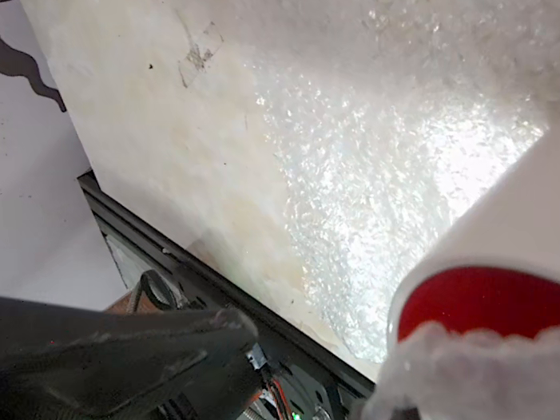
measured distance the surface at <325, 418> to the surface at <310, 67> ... 25.5 cm
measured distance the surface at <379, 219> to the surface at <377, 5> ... 9.6 cm
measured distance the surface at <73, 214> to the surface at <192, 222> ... 29.9 cm
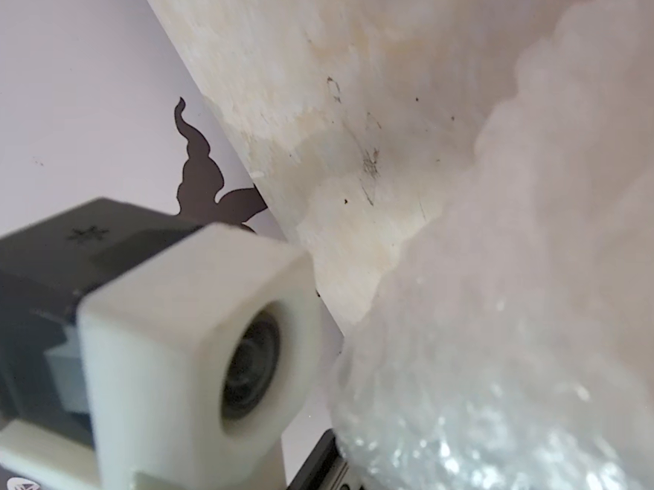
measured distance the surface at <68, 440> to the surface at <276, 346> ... 3.5 cm
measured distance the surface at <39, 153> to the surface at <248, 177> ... 19.5 cm
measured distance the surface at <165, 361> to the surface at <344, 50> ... 21.6 cm
